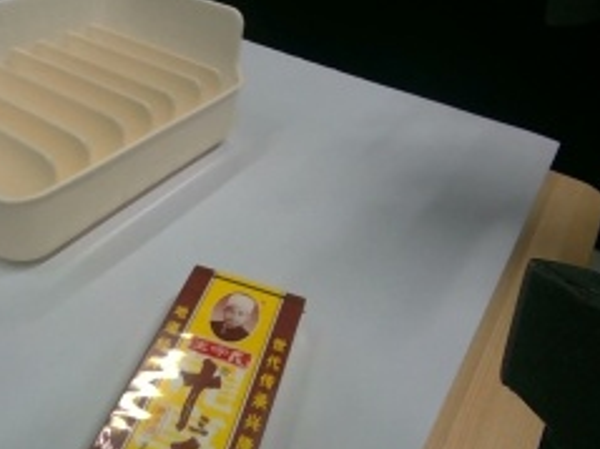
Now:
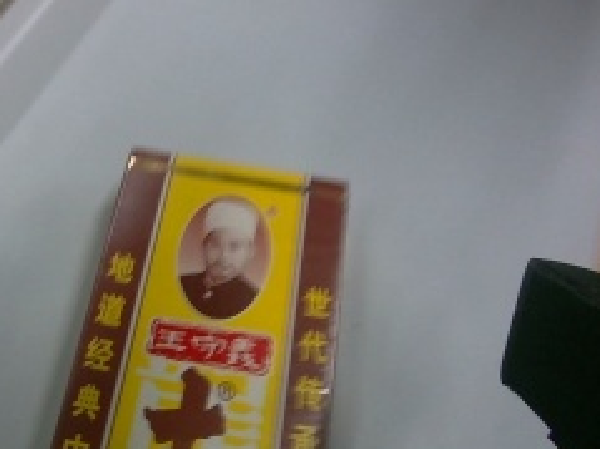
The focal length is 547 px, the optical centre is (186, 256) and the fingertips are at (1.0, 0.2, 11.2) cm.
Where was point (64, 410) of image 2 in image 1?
[141, 362]
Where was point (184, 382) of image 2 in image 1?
[203, 364]
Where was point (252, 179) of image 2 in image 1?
[255, 287]
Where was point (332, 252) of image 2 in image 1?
[291, 325]
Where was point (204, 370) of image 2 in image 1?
[214, 360]
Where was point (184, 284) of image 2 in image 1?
[212, 324]
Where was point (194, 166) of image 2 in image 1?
[226, 277]
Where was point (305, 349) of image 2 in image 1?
[268, 362]
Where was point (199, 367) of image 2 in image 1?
[212, 359]
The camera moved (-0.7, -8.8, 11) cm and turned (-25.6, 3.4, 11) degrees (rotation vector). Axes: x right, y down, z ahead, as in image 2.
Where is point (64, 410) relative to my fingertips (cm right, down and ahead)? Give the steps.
In image 1: (141, 362)
Lens distortion: small
With the camera's turn undone = (141, 362) rotated by (25.6, -3.4, -11) degrees = (105, 125)
Shift in y = 125 - 410 = -285 px
Pixels from centre = 125 - 256 = -131 px
Depth = (focal length * move down - pixels from centre * move ahead) / shift = (547 * (-8.8) - (-131) * 11) / (-285) = (-4813.6 - (-1441)) / (-285) = -3372.6 / (-285) = 11.8 cm
Right of the camera = (x - centre x) * depth / focal length = (64 - 186) * 11.8 / 547 = -2.6 cm
Down from the camera = (y - centre y) * depth / focal length = (410 - 256) * 11.8 / 547 = 3.3 cm
Offset = (right, down, depth) - fingertips = (-2.6, 3.3, 11.8) - (1.0, 0.2, 11.2) = (-3.6, 3.1, 0.6) cm
Is that point where the fingertips would close? no
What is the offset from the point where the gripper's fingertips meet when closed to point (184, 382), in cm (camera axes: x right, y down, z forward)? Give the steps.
In image 1: (203, 364)
Lens distortion: small
With the camera's turn undone = (203, 364) rotated by (25.6, -3.4, -11) degrees = (167, 115)
Shift in y = 115 - 382 = -267 px
Pixels from centre = 115 - 256 = -141 px
Depth = (focal length * move down - pixels from centre * move ahead) / shift = (547 * (-8.8) - (-141) * 11) / (-267) = (-4813.6 - (-1551)) / (-267) = -3262.6 / (-267) = 12.2 cm
Right of the camera = (x - centre x) * depth / focal length = (184 - 186) * 12.2 / 547 = 0.0 cm
Down from the camera = (y - centre y) * depth / focal length = (382 - 256) * 12.2 / 547 = 2.8 cm
Offset = (right, down, depth) - fingertips = (0.0, 2.8, 12.2) - (1.0, 0.2, 11.2) = (-1.0, 2.6, 1.0) cm
Is that point where the fingertips would close? no
